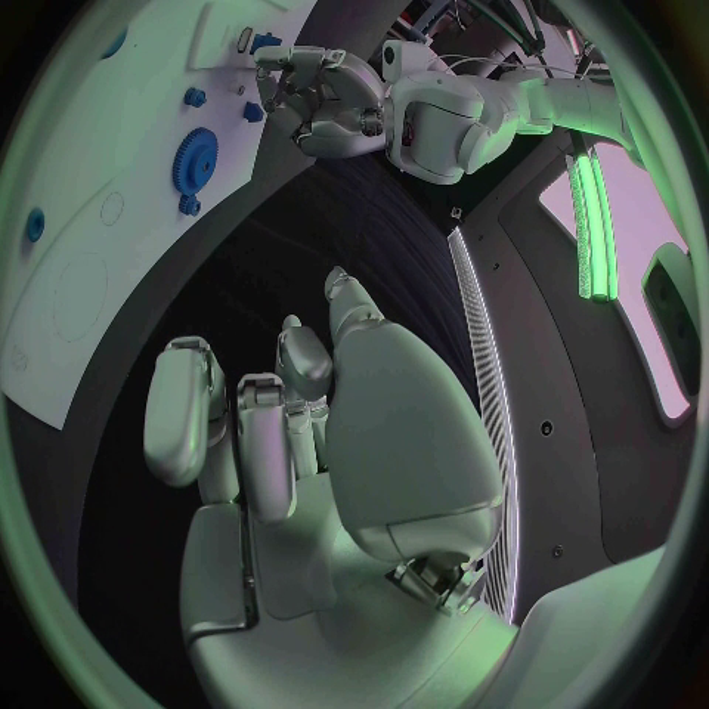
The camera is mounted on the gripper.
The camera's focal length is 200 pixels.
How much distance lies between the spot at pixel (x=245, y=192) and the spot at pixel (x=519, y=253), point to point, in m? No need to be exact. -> Around 2.35 m.
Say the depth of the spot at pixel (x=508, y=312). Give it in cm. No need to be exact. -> Around 145 cm.
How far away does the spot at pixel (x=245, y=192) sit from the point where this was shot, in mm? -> Around 305 mm.
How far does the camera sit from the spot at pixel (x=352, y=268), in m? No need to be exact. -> Around 0.97 m.
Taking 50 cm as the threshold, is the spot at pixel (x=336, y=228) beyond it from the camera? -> Yes.
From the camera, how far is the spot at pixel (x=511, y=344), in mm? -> Around 1339 mm.
